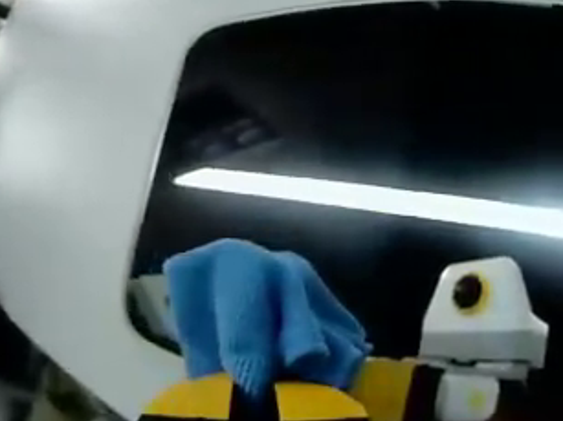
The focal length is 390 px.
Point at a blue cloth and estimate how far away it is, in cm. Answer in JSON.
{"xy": [257, 317], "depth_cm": 10.8}
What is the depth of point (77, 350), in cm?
20.2
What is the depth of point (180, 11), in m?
0.218
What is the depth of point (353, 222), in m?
0.127
